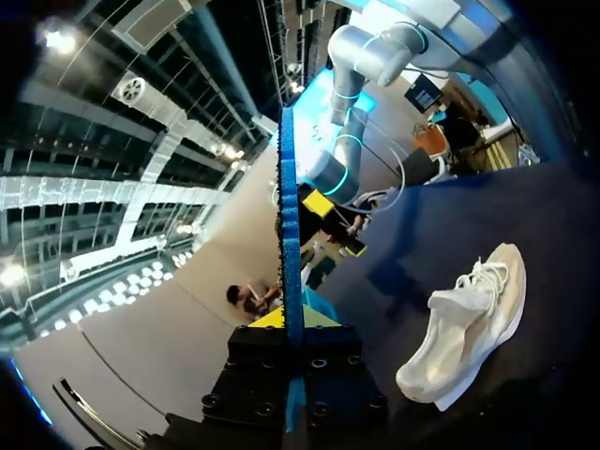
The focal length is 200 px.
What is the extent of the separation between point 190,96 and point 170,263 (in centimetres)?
518.3

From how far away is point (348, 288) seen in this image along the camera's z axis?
0.749 meters

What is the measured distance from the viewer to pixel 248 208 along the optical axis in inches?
99.88

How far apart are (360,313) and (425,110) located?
2647 millimetres

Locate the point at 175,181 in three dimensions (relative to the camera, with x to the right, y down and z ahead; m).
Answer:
(-3.678, -1.457, 5.020)

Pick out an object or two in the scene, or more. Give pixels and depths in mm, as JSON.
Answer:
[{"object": "insole", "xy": [288, 234], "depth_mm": 81}]

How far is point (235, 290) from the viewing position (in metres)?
2.336

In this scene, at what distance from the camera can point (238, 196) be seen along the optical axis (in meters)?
2.515

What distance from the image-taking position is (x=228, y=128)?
5.853 metres

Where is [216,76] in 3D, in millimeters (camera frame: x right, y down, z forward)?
(-2171, -4057, 3734)

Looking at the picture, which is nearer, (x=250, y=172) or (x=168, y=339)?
(x=168, y=339)

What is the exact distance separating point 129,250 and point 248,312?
4.746 m

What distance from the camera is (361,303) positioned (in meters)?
0.593

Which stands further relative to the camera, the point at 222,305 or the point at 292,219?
the point at 222,305

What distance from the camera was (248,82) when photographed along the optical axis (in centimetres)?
456.4

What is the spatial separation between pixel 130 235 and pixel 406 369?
588.9 cm

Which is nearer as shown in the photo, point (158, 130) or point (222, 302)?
point (222, 302)

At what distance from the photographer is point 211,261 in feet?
8.430
